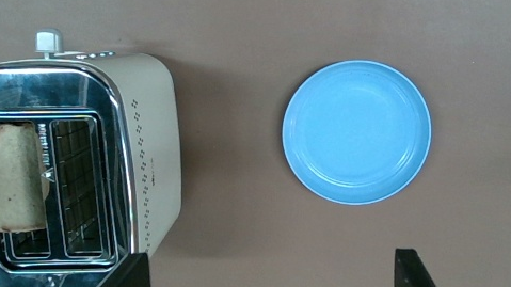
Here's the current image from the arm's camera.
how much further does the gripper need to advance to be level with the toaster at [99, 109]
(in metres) 0.22 metres
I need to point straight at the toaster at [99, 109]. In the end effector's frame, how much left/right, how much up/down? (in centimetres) Left by 18 centimetres, up by 4 centimetres
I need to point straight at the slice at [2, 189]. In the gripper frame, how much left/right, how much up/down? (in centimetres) Left by 26 centimetres, down by 3 centimetres
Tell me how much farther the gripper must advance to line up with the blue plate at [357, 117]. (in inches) 16 inches
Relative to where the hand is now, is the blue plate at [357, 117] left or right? Right
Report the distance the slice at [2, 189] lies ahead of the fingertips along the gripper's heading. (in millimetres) 203 millimetres
